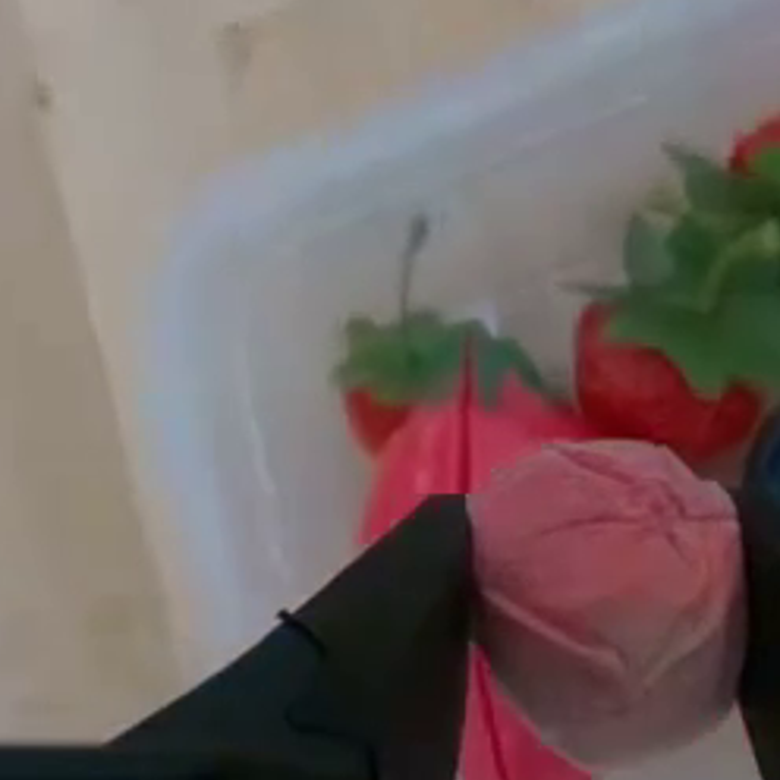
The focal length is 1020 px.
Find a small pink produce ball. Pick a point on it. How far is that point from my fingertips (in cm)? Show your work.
Where the fingertips would meet: pixel (594, 535), depth: about 10.9 cm
Small pink produce ball: pixel (605, 529), depth: about 9.8 cm
Forward = object depth - fingertip depth = 9.8 - 10.9 = -1.1 cm
Right of the fingertips: about 0.0 cm
Down from the fingertips: about -0.2 cm
Straight-line distance = sqrt(forward^2 + right^2 + down^2) = sqrt((-1.1)^2 + 0.0^2 + (-0.2)^2) = 1.1 cm
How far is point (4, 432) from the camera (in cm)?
22.9
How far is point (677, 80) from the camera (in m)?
0.19
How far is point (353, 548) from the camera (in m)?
0.20
